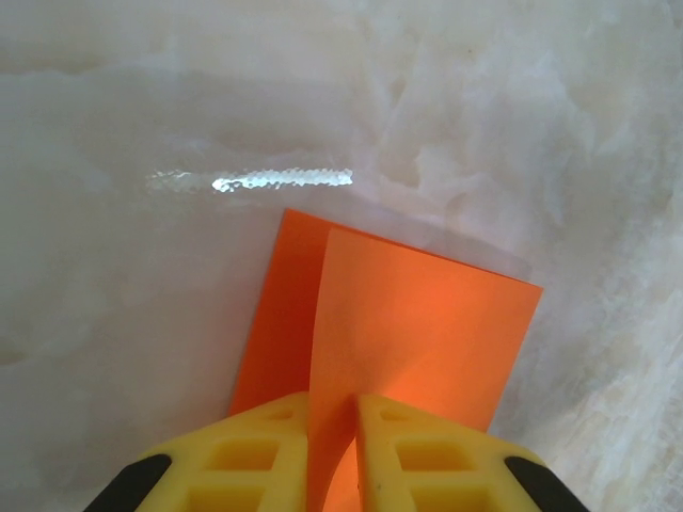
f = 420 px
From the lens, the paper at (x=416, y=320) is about 4.4 inches away.
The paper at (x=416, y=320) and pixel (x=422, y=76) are 2.4 inches apart.
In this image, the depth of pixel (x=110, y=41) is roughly 2.5 inches.
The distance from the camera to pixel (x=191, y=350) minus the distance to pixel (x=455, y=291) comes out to -1.3 inches.
